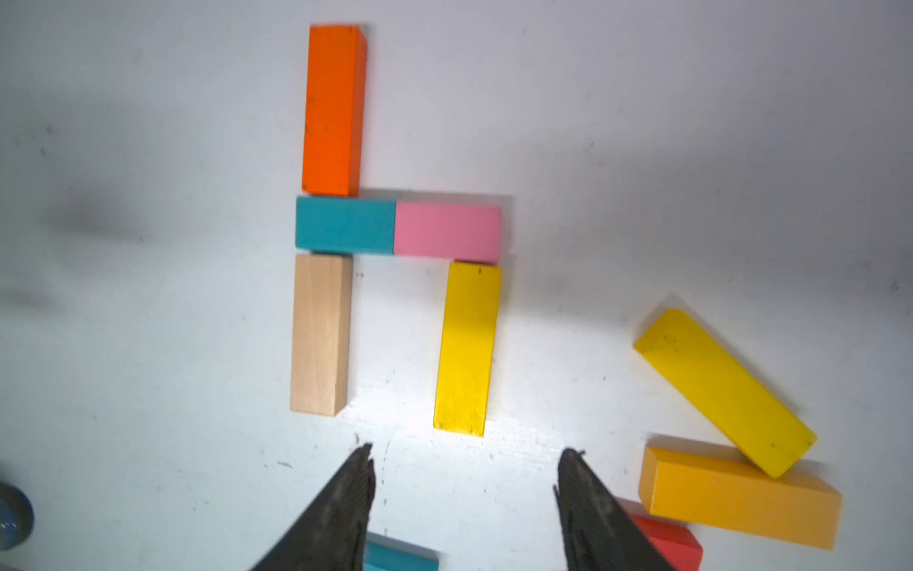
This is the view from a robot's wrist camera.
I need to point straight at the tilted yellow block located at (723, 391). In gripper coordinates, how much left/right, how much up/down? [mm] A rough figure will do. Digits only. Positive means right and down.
[+136, +30]
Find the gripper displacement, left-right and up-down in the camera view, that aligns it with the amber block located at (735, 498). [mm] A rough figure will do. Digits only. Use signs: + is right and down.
[+145, +78]
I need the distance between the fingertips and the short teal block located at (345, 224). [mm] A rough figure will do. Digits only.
134
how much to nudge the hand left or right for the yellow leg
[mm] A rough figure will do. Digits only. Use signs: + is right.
+6
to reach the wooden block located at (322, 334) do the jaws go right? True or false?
False
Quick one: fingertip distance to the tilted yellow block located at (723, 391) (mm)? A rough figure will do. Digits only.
153
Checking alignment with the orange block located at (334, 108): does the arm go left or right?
left
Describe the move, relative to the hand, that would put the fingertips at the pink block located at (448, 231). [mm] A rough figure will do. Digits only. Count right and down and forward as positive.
[-5, -34, +106]
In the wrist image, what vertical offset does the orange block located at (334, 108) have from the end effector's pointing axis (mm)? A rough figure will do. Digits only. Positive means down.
-91
